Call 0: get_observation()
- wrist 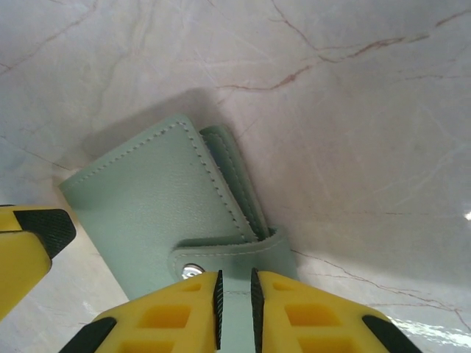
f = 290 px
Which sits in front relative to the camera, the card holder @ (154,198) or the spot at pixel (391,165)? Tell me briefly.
Going with the spot at pixel (391,165).
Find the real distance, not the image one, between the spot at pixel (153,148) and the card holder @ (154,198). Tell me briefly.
About 1.8 centimeters apart.
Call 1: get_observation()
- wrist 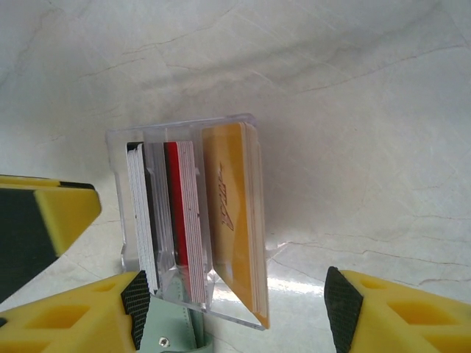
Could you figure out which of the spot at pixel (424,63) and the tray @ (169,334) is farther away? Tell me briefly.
That's the tray @ (169,334).
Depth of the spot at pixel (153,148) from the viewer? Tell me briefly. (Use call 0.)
That's 9.6 centimeters.
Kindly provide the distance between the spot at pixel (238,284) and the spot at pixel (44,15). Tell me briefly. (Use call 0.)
Straight line: 12.5 centimeters.
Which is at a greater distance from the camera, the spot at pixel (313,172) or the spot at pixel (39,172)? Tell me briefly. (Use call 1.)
I think the spot at pixel (39,172).
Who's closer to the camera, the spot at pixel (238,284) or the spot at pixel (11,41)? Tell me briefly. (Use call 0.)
That would be the spot at pixel (238,284).
